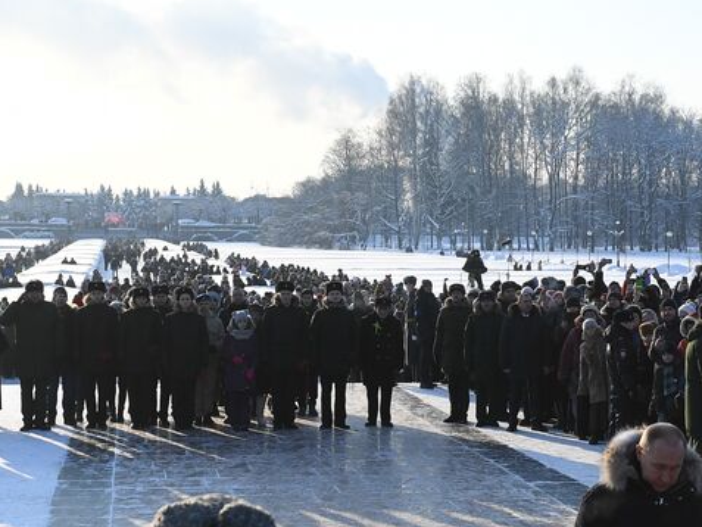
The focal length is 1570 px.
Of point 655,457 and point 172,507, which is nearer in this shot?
point 172,507

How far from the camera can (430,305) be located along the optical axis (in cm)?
2467

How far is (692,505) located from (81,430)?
15196 mm

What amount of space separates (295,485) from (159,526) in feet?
41.0

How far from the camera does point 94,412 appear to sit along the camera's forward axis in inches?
799

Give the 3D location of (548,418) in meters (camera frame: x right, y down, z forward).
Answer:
(2.59, 2.04, 20.57)

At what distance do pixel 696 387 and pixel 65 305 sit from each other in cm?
875

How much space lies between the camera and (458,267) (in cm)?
7915

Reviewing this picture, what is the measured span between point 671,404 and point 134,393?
7.08 meters

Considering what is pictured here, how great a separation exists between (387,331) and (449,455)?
3.02m

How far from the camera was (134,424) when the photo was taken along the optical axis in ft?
66.1

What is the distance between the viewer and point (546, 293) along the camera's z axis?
2154 cm

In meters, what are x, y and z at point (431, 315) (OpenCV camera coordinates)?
(1.29, 0.83, 25.12)

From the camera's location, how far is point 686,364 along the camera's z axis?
47.3 feet

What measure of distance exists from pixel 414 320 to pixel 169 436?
7.80m

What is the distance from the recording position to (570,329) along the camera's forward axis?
19.2 metres

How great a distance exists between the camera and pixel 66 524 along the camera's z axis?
13087 millimetres

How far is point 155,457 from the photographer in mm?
17236

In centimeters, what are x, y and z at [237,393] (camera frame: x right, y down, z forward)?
(-139, 162, 1972)
